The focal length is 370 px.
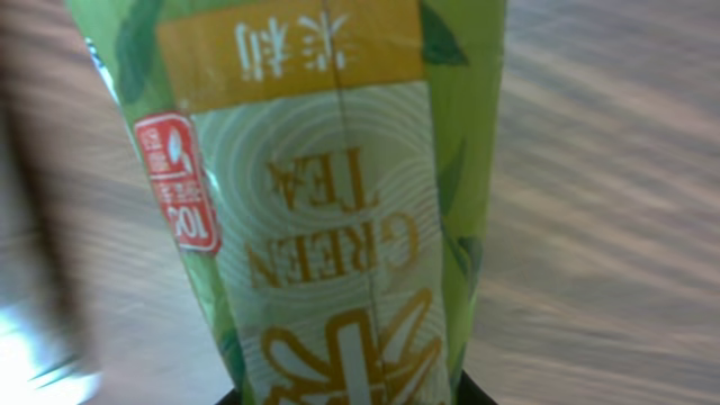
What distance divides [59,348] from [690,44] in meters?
0.23

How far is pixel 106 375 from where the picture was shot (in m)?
0.14

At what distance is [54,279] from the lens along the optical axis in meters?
0.12

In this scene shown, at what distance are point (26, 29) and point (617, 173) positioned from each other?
0.17m

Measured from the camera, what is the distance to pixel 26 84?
10.1 cm

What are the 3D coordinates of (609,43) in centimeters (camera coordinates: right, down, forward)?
(6.7, -4.2, 9.6)

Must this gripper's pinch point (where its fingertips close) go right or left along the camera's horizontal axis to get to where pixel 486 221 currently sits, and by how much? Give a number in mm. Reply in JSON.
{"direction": "right", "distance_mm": 41}

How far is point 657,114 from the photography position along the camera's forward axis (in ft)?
0.34

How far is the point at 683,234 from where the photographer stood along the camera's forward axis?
4.55 inches

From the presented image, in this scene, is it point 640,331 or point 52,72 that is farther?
point 640,331

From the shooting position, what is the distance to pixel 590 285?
0.403 feet

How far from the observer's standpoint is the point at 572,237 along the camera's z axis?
117 millimetres

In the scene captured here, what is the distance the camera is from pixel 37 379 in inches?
5.42

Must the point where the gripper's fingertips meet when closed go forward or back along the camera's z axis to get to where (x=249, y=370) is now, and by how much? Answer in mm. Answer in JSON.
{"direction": "back", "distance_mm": 39}

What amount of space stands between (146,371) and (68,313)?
35mm

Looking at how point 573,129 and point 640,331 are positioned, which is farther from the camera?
point 640,331

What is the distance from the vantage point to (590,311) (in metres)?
0.13

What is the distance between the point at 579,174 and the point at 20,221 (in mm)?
176

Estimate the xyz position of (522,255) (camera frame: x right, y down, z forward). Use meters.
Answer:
(0.054, 0.018, 0.119)

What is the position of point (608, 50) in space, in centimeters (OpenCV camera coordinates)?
(6.7, -4.1, 9.7)

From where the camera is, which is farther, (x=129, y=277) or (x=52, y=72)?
(x=129, y=277)

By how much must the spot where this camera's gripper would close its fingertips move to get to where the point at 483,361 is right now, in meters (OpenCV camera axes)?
(0.047, 0.025, 0.040)

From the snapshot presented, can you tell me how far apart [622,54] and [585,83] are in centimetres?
1.1

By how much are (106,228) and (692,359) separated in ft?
0.69

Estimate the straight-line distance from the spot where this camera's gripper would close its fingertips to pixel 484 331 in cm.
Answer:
5.9
